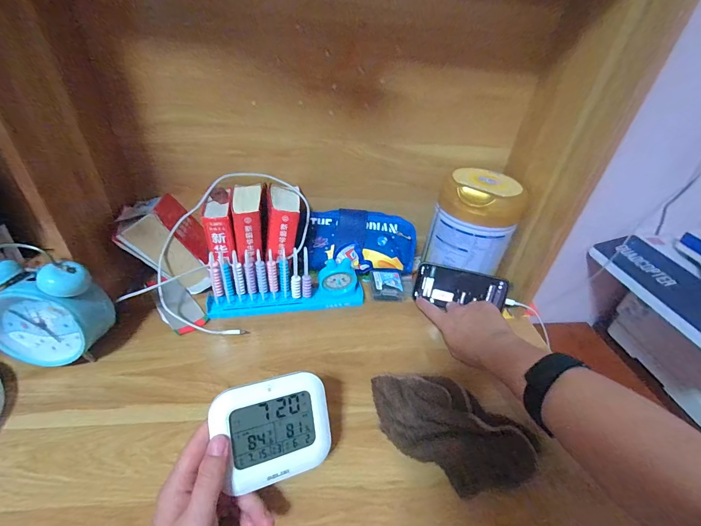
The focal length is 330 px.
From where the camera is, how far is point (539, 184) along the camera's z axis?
497 mm

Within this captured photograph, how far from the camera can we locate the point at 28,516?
0.982 feet

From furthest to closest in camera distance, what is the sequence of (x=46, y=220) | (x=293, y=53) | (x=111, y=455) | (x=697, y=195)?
(x=697, y=195) → (x=293, y=53) → (x=46, y=220) → (x=111, y=455)

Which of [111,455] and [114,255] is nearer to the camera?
[111,455]

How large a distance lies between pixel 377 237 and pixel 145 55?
1.381 feet

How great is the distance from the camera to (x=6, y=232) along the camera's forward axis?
52.4 cm

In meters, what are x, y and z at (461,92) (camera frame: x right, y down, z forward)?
(0.170, -0.262, 0.504)

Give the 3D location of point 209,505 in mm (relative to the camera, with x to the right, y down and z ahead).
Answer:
(-109, 187, 253)

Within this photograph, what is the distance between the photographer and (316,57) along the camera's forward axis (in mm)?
459

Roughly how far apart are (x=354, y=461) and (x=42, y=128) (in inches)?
19.70

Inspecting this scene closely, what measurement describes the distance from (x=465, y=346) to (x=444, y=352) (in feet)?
0.178

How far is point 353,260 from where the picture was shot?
0.570 metres

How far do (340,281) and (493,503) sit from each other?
1.095 ft

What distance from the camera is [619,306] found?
2.859 feet

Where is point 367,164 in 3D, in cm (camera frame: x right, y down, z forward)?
(2.9, -16.8, 56.0)

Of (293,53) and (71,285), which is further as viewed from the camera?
(293,53)

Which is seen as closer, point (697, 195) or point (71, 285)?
point (71, 285)

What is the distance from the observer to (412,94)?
19.63 inches

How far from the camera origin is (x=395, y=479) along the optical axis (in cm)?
34.5

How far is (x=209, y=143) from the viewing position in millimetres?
517

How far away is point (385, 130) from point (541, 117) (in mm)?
235

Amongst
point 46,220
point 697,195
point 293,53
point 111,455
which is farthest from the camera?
point 697,195

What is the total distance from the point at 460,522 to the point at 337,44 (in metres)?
0.584
